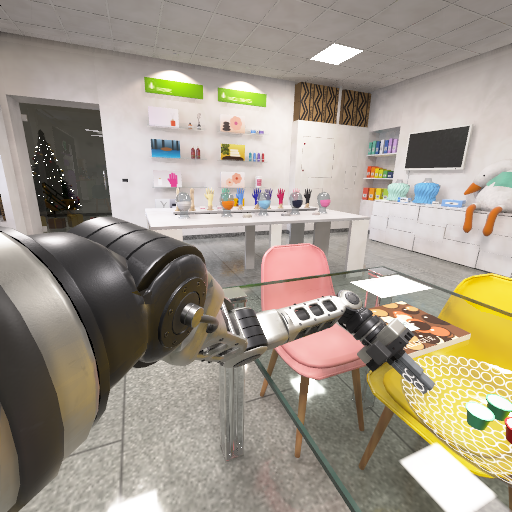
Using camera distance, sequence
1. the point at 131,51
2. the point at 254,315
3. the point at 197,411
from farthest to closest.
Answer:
the point at 131,51, the point at 197,411, the point at 254,315

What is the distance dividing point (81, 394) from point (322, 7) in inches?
156.18

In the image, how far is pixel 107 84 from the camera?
417.7 centimetres

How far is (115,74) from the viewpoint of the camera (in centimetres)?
418.3

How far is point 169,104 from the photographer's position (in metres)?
4.56

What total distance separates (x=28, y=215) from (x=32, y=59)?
213.0 cm

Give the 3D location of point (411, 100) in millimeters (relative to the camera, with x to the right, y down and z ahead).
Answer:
(2756, -2756, 4969)

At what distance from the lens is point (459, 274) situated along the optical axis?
3.63 meters

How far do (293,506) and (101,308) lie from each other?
1.29 metres

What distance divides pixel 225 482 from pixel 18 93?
517.9cm

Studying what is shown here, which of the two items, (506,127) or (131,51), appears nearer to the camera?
(506,127)

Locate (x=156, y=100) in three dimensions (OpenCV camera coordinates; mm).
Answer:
(-1587, -2481, 4473)

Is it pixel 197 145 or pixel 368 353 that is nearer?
pixel 368 353

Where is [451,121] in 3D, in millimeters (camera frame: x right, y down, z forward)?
(3058, -2104, 4385)

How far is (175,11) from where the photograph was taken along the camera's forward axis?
3084 mm

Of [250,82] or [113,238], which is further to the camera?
[250,82]

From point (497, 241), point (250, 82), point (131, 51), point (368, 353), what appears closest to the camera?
point (368, 353)

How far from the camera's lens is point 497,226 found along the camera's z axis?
3.54 metres

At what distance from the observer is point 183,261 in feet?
0.61

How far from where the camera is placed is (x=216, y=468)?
3.808 feet

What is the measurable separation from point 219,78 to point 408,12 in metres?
2.87

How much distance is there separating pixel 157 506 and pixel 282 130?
5.58m

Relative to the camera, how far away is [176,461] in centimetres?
118.5
